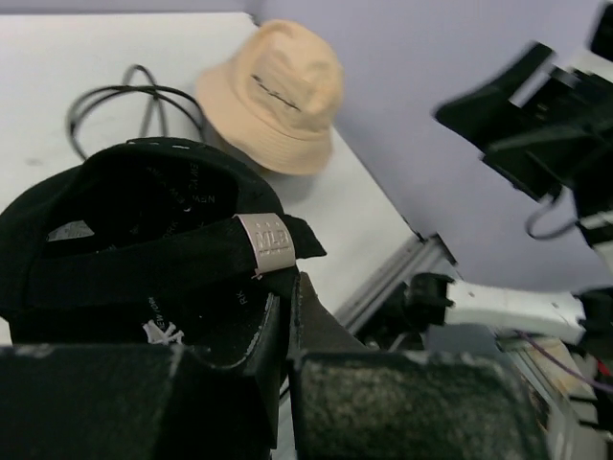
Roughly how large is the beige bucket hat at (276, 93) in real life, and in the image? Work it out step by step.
Physical size ≈ 22.6 cm
Edge pixels: (240, 48), (329, 158)
Size in pixels = √((329 - 240)² + (158 - 48)²) = 141 px
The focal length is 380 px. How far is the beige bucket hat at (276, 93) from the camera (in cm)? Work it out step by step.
Distance from the camera = focal length × physical size / size in pixels = 380 × 22.6 / 141 = 60.9 cm
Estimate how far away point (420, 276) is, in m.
0.658
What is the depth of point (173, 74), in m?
0.717
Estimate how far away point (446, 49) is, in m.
0.762
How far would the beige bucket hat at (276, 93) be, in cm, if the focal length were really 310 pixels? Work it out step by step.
Distance from the camera = focal length × physical size / size in pixels = 310 × 22.6 / 141 = 49.7 cm
